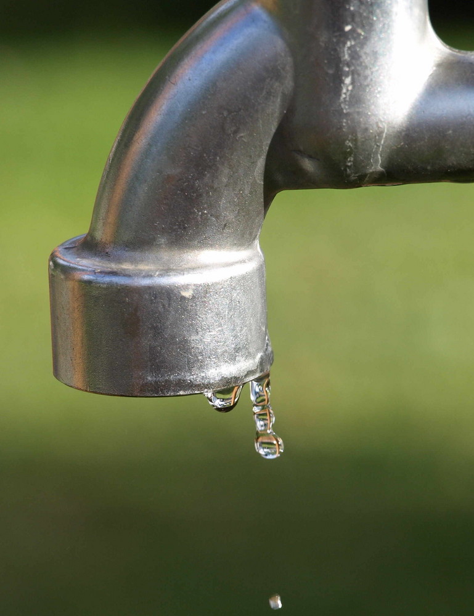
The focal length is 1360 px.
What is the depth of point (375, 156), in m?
0.144
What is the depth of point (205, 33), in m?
0.143
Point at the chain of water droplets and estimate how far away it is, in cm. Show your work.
Position in the image: (264, 419)
Opposite edges: (259, 376), (270, 459)
Size in the image = √((270 − 259)² + (459 − 376)²) = 84 px
Physical size ≈ 1.1 cm
Distance = focal length × physical size / size in the image = 1360 × 1.1 / 84 = 17.8 cm
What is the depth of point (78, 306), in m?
0.144
